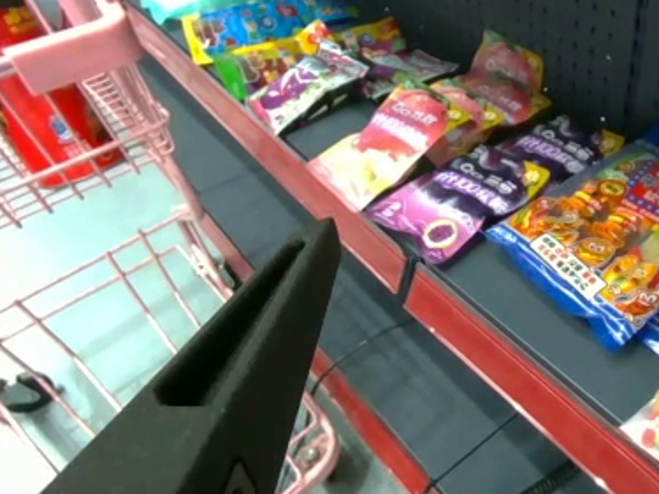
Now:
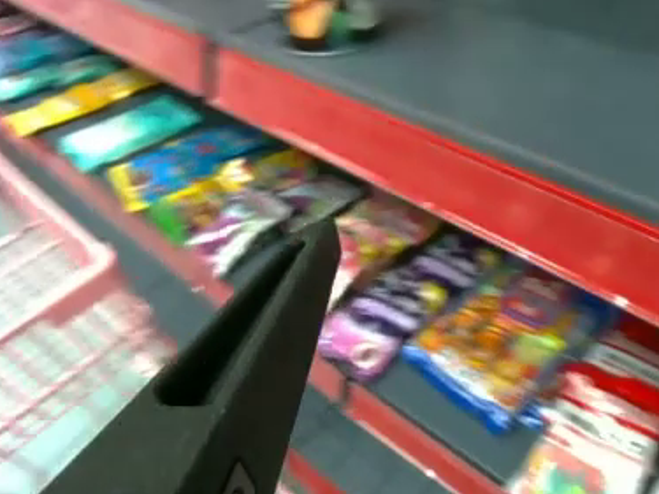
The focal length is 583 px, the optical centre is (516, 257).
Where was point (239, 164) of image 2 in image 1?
[320, 26]
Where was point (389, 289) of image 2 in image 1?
[479, 166]
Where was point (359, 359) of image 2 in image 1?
[430, 237]
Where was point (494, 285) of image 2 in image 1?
[618, 169]
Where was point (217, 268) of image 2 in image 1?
[275, 124]
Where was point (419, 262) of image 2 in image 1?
[519, 142]
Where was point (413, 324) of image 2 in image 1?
[506, 206]
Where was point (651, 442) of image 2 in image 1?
out of view
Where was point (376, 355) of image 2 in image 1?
[453, 235]
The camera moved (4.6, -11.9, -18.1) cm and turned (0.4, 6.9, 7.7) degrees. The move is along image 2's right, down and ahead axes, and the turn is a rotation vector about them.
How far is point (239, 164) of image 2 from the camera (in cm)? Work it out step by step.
Match in image 1: (320, 26)
Lens distortion: small
Corrected for the turn = (320, 26) rotated by (-0.4, -6.9, -7.7) degrees = (208, 53)
Parallax in y = 53 - 164 = -111 px
Pixels from centre = 53 - 257 = -204 px
Depth = (focal length * move down - pixels from centre * move ahead) / parallax = (583 * (-11.9) - (-204) * (-18.1)) / (-111) = (-6937.7 - 3692.4) / (-111) = -10630.1 / (-111) = 95.8 cm
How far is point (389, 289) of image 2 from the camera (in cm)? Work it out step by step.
Match in image 1: (479, 166)
Lens distortion: small
Corrected for the turn = (479, 166) rotated by (-0.4, -6.9, -7.7) degrees = (396, 179)
Parallax in y = 179 - 289 = -110 px
Pixels from centre = 179 - 257 = -78 px
Depth = (focal length * move down - pixels from centre * move ahead) / parallax = (583 * (-11.9) - (-78) * (-18.1)) / (-110) = (-6937.7 - 1411.8) / (-110) = -8349.5 / (-110) = 75.9 cm
